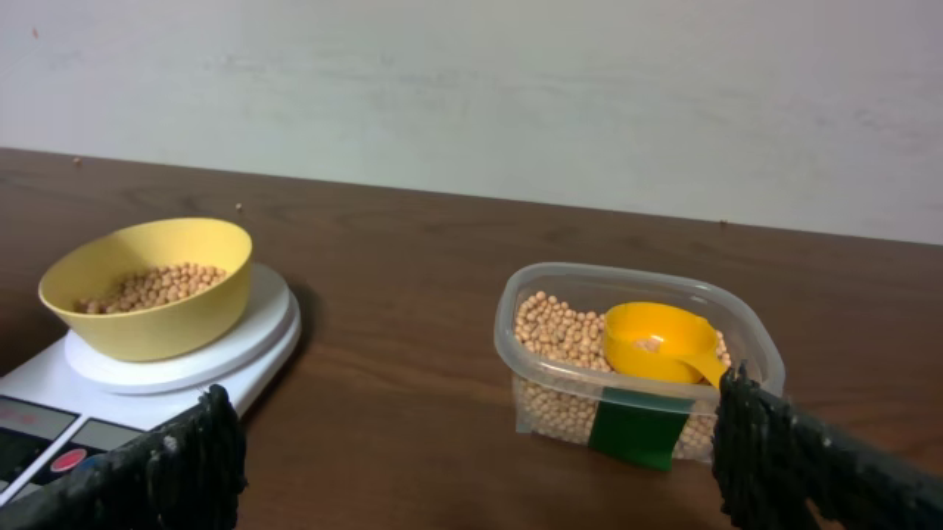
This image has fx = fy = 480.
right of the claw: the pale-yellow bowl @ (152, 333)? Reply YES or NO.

NO

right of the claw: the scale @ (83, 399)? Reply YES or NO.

NO

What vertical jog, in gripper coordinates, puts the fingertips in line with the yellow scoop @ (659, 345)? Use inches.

down: 3.8 inches

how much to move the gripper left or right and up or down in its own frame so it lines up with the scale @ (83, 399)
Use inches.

left: 9.3 inches, down: 4.9 inches

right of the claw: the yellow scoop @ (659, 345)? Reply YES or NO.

YES

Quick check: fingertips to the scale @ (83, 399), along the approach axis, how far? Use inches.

6.1 inches

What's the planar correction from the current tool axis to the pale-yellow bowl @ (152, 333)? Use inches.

left: 7.1 inches, down: 3.1 inches

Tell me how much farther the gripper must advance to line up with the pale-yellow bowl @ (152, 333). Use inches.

6.1 inches

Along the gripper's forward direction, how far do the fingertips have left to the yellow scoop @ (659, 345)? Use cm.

17.6 centimeters

